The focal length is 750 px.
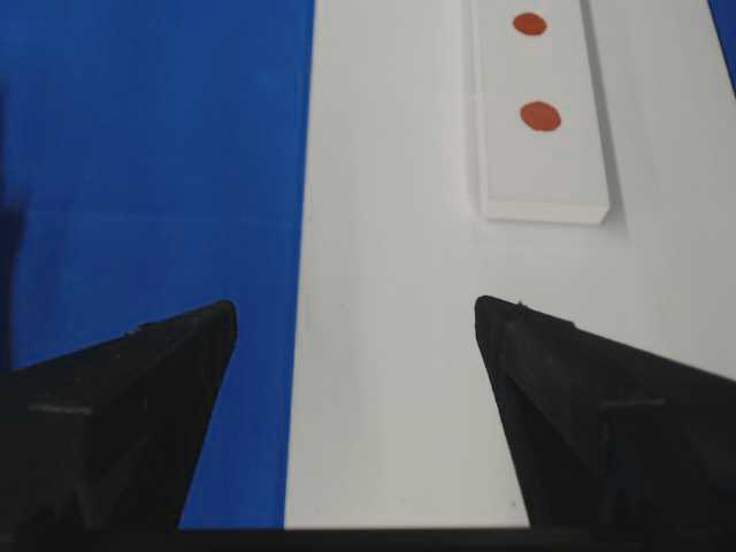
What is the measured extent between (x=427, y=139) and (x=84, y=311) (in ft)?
0.579

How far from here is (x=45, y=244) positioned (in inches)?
13.25

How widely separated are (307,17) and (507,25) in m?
0.108

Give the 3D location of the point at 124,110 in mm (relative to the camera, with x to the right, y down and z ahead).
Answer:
(-119, -88, 372)

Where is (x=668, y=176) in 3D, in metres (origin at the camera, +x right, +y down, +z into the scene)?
(0.146, -0.053, 0.357)

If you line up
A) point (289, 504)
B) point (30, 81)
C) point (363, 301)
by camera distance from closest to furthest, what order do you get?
point (289, 504) < point (363, 301) < point (30, 81)

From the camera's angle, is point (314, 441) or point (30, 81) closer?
point (314, 441)

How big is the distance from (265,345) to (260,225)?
0.060 meters

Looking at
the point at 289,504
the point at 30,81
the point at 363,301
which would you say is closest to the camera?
the point at 289,504

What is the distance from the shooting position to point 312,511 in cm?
28.0

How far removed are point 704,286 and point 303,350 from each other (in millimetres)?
178

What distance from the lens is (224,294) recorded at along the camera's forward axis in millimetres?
329

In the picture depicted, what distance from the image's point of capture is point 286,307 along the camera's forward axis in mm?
327

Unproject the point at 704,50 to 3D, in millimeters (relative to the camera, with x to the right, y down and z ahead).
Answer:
(182, -127, 399)

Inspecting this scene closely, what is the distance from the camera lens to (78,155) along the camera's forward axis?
0.358 meters

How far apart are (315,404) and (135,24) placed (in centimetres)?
23.4

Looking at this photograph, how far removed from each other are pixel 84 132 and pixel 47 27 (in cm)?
7.5

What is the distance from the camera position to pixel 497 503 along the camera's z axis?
28.3 cm

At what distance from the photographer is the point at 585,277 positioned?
329 millimetres

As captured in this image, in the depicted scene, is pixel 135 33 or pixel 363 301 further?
pixel 135 33

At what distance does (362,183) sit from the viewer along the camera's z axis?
34.9cm

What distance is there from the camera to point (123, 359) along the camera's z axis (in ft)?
0.342

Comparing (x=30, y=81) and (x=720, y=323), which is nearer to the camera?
(x=720, y=323)
